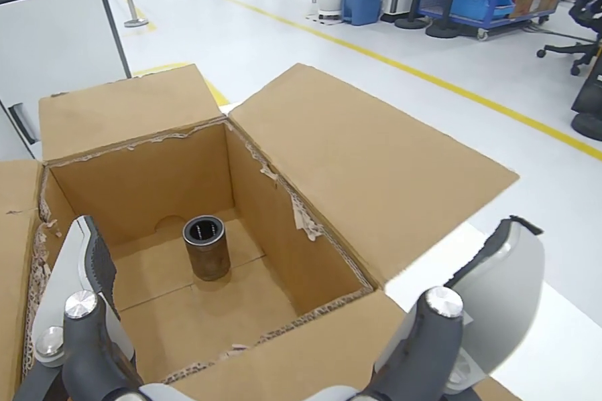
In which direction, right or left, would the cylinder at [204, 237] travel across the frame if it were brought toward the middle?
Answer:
right
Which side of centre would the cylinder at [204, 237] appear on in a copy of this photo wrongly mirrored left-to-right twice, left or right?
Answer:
left
